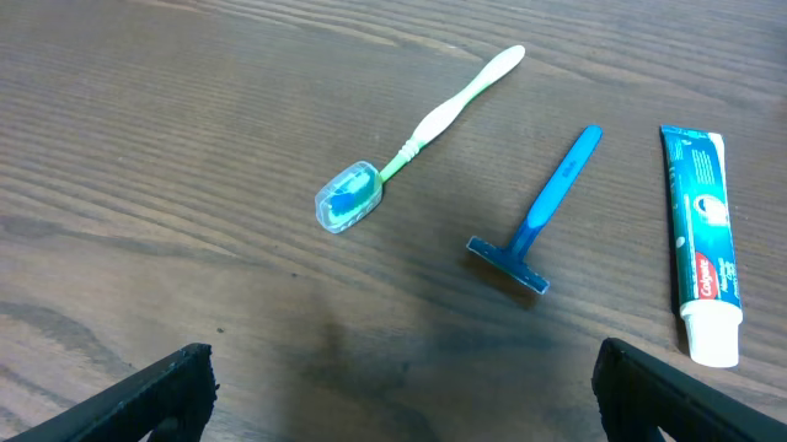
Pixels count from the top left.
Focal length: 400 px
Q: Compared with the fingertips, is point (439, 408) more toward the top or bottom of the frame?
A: bottom
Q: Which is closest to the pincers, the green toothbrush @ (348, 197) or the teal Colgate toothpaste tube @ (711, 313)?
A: green toothbrush
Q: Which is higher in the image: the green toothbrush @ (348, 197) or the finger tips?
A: the green toothbrush @ (348, 197)
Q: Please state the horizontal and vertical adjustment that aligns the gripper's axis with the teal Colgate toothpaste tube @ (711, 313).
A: 13.6 cm right and 3.8 cm down
